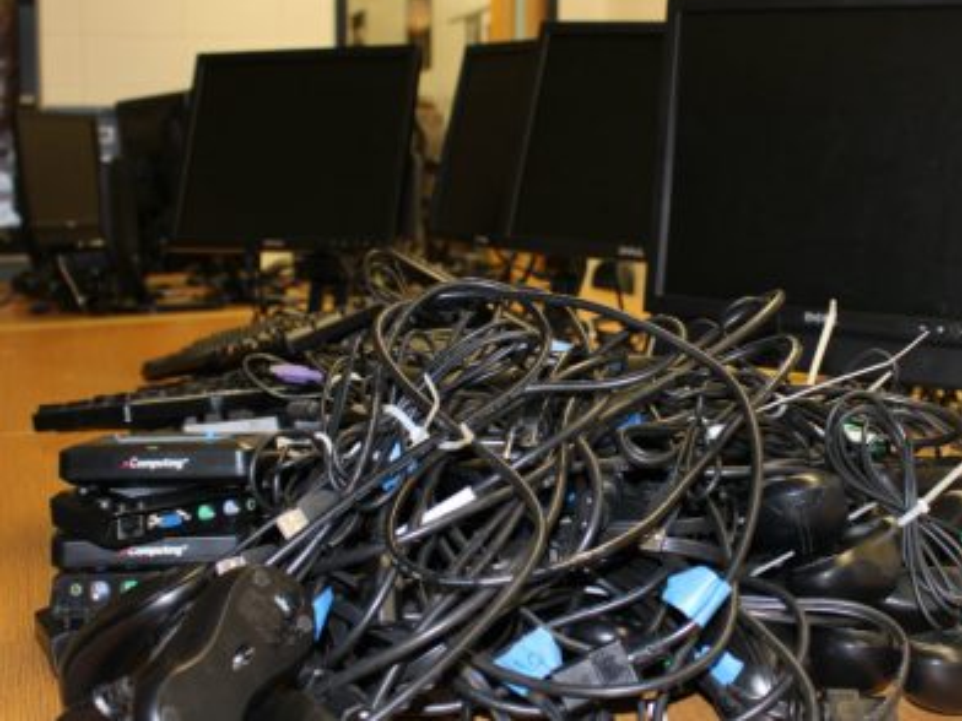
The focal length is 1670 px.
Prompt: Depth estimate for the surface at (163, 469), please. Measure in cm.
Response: About 101.9 cm from the camera.

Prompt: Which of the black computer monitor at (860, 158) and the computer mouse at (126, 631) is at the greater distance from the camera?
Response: The black computer monitor is more distant.

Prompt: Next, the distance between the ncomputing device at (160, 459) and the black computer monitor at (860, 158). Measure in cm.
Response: Straight line: 64.6 cm.

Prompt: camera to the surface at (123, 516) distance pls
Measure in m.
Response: The camera is 1.013 m from the surface at (123, 516).

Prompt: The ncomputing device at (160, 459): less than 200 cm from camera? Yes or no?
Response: yes

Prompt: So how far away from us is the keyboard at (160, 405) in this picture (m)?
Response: About 1.267 m from the camera.

